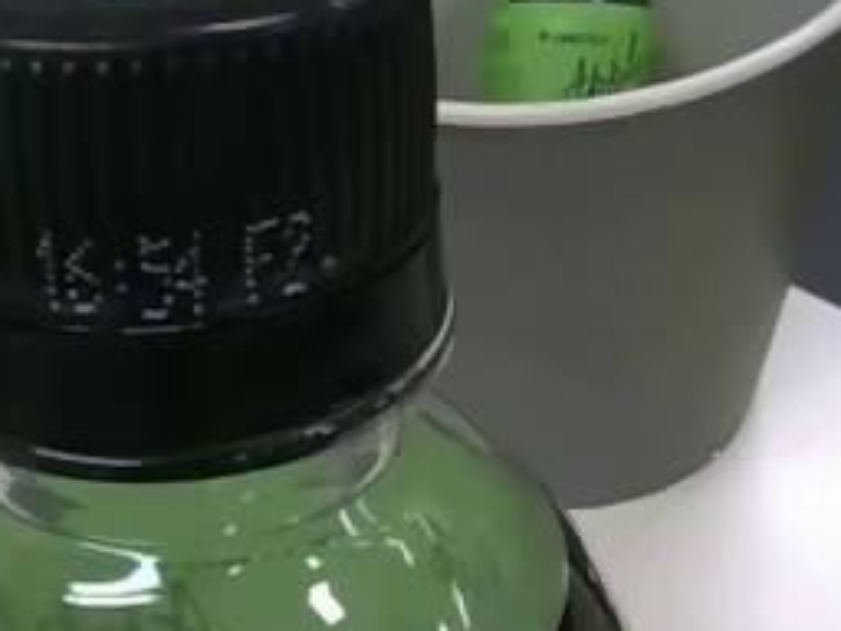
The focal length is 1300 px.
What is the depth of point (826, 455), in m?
0.49
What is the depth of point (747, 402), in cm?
48.5
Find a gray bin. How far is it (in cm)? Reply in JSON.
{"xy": [622, 294], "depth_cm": 38.0}
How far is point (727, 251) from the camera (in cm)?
37.8
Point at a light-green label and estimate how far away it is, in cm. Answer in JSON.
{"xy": [533, 37], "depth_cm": 45.5}
